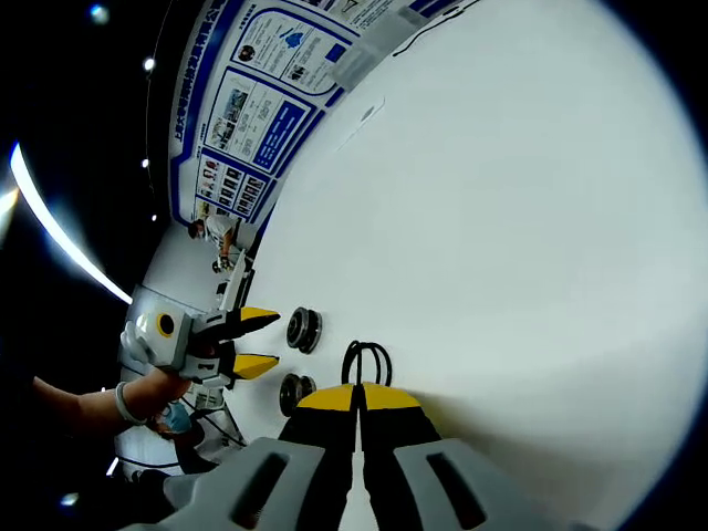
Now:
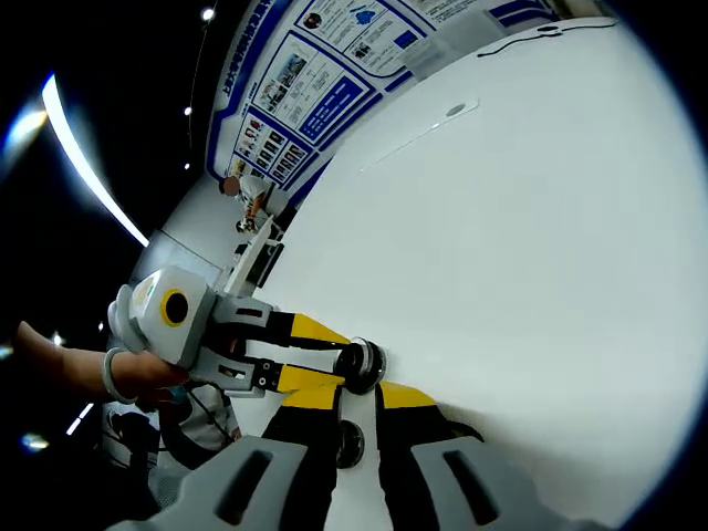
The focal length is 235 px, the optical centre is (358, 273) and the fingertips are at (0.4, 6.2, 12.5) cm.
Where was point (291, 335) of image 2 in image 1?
[241, 321]
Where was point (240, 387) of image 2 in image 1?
[211, 375]
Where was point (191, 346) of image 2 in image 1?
[180, 353]
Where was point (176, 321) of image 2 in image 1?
[168, 332]
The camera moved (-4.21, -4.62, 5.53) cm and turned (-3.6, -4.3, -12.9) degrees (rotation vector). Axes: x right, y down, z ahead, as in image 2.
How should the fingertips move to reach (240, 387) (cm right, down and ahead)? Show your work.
In image 1: (211, 375)
Lens distortion: too large to triangulate
Estimated depth ≈ 14.5 cm
Right of the camera ≈ -8.8 cm
Down from the camera ≈ 8.6 cm
Offset = (right, down, depth) − fingertips = (-8.8, 8.6, 14.5) − (0.4, 6.2, 12.5) = (-9.2, 2.4, 2.0) cm
Is that point where the fingertips would close? no
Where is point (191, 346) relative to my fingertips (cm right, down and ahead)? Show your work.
In image 1: (180, 353)
Lens distortion: too large to triangulate
Estimated depth ≈ 14.5 cm
Right of the camera ≈ -13.2 cm
Down from the camera ≈ 5.8 cm
Offset = (right, down, depth) − fingertips = (-13.2, 5.8, 14.5) − (0.4, 6.2, 12.5) = (-13.6, -0.4, 2.0) cm
Is that point where the fingertips would close? no
